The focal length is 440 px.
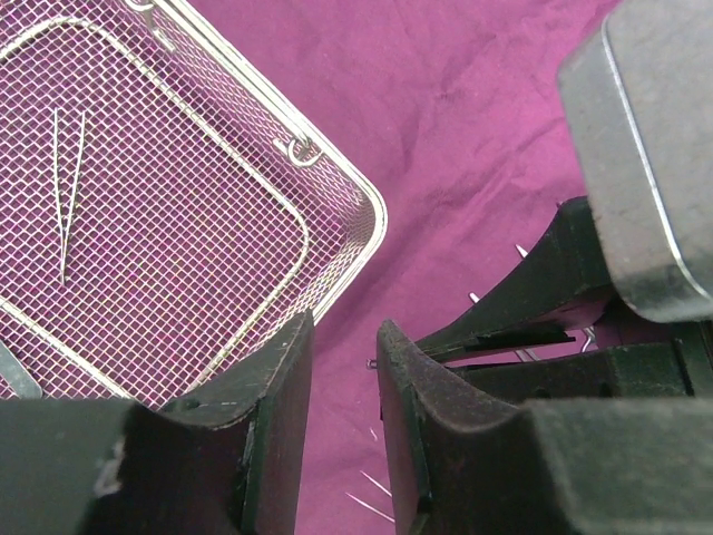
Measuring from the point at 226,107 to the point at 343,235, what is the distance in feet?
0.36

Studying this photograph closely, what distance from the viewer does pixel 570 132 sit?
6.0 centimetres

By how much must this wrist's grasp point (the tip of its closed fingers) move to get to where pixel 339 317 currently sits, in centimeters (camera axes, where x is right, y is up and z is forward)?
(-0.4, -1.3, 15.4)

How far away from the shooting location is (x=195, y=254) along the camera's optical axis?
27.4cm

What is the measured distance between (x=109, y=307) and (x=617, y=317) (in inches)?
10.11

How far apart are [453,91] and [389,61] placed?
0.06 m

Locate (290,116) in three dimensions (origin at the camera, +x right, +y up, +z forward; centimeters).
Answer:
(-3.0, 8.1, 23.0)

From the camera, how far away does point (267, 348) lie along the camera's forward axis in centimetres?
10.9

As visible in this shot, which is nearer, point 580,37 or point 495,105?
point 495,105

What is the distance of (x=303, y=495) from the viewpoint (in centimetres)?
29.1

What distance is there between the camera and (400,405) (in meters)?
0.08

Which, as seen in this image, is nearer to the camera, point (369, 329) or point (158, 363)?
point (158, 363)

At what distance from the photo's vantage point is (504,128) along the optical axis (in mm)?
354

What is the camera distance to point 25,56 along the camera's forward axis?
252 millimetres

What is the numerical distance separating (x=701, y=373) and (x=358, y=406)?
0.797 ft

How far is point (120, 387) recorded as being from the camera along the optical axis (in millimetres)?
259

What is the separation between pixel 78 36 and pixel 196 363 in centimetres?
21.2

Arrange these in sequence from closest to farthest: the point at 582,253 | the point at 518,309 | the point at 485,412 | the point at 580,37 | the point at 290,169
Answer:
the point at 485,412
the point at 582,253
the point at 518,309
the point at 290,169
the point at 580,37

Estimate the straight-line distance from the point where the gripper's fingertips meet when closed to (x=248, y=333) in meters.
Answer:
0.15

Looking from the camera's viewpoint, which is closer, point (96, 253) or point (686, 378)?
point (686, 378)

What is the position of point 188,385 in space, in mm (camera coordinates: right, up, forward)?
(-99, -71, 270)

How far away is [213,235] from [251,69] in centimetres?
10.4

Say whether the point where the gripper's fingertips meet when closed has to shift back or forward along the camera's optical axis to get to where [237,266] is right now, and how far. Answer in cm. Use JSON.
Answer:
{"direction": "forward", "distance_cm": 13.5}

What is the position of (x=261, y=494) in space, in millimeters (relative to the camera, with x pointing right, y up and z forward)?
(-13, -33, 64)

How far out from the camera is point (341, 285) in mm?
236

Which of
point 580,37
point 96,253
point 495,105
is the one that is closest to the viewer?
point 96,253

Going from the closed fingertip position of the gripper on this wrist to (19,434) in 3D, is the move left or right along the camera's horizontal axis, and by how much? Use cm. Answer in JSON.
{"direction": "left", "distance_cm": 2.3}
